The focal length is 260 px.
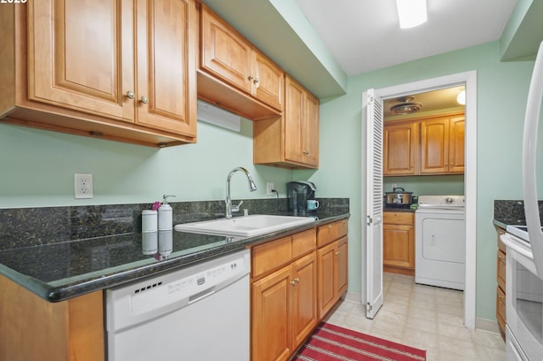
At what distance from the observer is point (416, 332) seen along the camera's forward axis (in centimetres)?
206

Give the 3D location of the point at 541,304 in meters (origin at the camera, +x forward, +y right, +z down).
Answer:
(1.00, 1.02, 0.47)

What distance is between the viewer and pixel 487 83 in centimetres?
216

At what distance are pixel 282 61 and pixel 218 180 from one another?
1.07m

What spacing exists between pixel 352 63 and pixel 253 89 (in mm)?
1272

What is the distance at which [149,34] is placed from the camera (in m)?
1.11

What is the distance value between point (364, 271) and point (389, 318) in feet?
1.40

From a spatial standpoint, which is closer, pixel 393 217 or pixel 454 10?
pixel 454 10

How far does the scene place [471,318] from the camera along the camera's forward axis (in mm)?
2156

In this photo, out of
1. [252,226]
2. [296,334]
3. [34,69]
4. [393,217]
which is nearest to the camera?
[34,69]

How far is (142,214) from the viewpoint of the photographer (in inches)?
52.1

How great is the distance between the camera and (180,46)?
1.25 metres

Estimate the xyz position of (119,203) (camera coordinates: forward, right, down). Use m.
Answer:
(1.30, -0.77, 0.12)

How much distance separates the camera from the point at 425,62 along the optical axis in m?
2.42

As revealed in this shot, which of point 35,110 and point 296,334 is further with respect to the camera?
point 296,334

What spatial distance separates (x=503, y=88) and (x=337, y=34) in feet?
4.59

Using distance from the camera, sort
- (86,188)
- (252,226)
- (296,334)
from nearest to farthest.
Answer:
(86,188)
(296,334)
(252,226)

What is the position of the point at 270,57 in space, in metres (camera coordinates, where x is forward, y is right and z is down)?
(1.99, -0.01, -0.95)

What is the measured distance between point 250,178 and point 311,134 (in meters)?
1.23

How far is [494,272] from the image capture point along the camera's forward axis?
83.0 inches

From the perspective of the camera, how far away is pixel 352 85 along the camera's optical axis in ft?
9.04

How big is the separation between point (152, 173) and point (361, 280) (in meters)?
2.19
